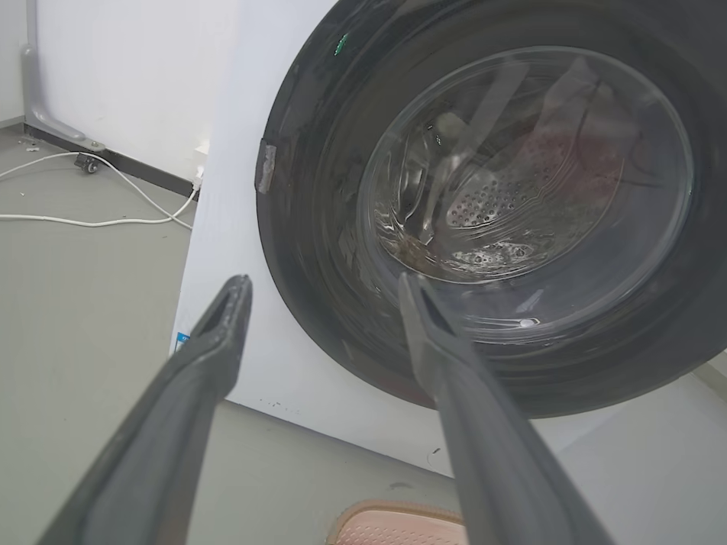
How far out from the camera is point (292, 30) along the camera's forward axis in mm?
310

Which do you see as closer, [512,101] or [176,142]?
[512,101]

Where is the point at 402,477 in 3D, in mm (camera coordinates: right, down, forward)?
(67, 358, 669)

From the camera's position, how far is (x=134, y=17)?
82.5 centimetres

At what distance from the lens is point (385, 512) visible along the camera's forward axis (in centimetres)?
47.8

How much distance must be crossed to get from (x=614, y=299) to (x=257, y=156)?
410 millimetres

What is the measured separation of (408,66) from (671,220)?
0.288m

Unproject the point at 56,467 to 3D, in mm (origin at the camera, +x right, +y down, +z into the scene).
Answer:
(-420, 269, 477)

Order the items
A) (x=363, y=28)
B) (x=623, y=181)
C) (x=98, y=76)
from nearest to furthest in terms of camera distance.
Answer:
1. (x=363, y=28)
2. (x=623, y=181)
3. (x=98, y=76)

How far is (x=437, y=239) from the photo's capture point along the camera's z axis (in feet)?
1.514

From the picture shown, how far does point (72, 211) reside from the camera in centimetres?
88.3

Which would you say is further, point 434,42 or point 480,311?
point 480,311

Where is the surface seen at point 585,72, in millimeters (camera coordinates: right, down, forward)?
(187, -169, 318)

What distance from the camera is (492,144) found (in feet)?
1.297

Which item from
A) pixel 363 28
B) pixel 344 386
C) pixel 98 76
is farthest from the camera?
pixel 98 76

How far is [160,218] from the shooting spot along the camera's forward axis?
99.2 cm

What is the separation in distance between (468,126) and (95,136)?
1.138m

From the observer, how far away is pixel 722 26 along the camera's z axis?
0.263m

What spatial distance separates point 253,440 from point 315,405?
12.6cm

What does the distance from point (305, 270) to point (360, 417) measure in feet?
1.034

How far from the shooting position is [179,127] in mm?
988

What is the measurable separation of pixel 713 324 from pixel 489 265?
0.222 m

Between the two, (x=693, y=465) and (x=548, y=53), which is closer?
(x=548, y=53)
